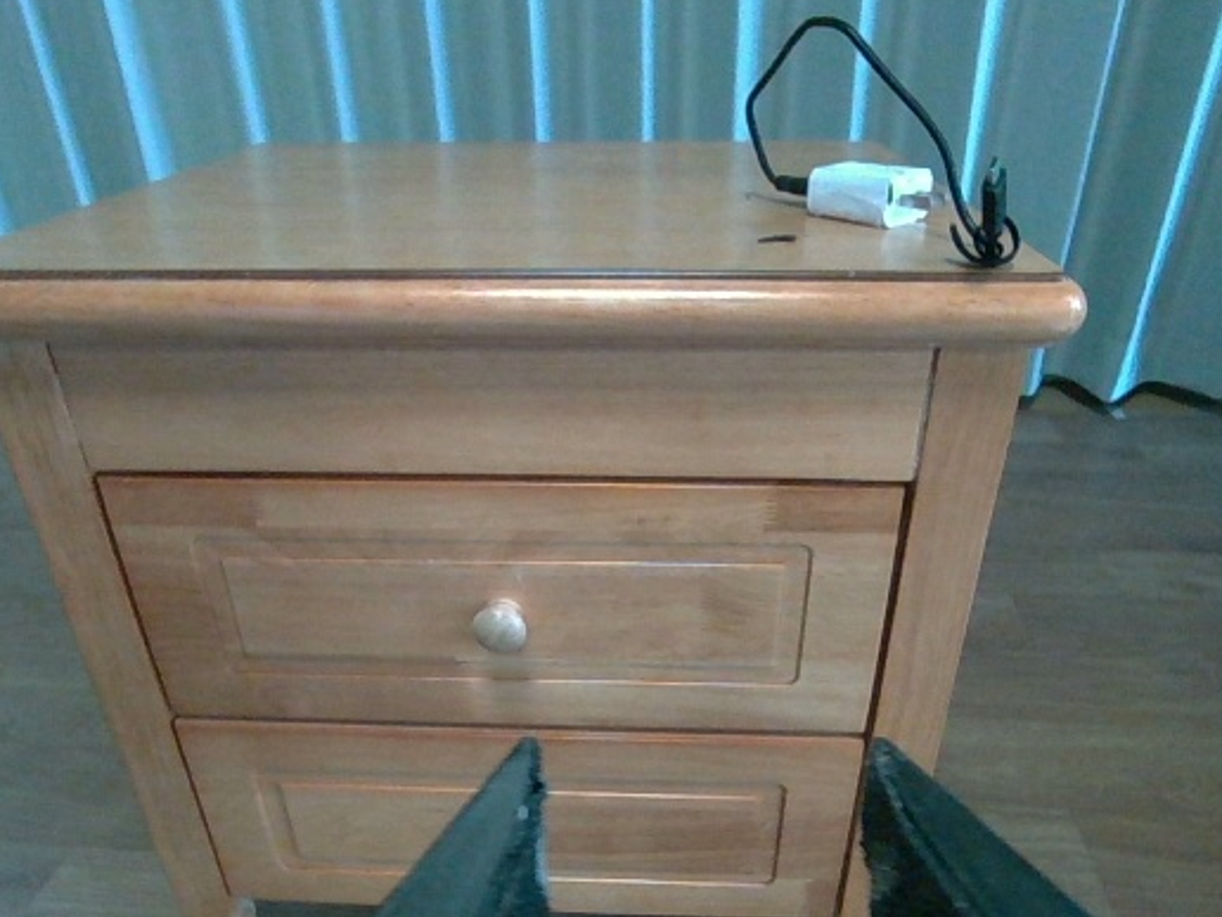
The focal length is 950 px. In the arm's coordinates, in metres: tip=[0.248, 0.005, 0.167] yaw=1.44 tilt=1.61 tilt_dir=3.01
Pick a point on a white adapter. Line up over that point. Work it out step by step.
White adapter: at (867, 195)
Spot straight below the gripper: below the image
Error right in the image ~ 0.112 m
Error up in the image ~ 0.383 m
Image right, in the arm's axes = (cos(yaw), sin(yaw)) = (cos(1.44), sin(1.44)) = (0.130, 0.991)
Image up, in the arm's axes = (-sin(yaw), cos(yaw)) = (-0.991, 0.130)
Move = error right * image right + error up * image up = 0.112 * (0.130, 0.991) + 0.383 * (-0.991, 0.130) = (-0.365, 0.161) m
New position = tip + move = (0.248, 0.005) + (-0.365, 0.161) = (-0.117, 0.166) m
Distance to move = sqrt((-0.365)**2 + 0.161**2) = 0.399 m
Lined up to begin with (within 0.02 m)? 0.399 >= 0.02, so no
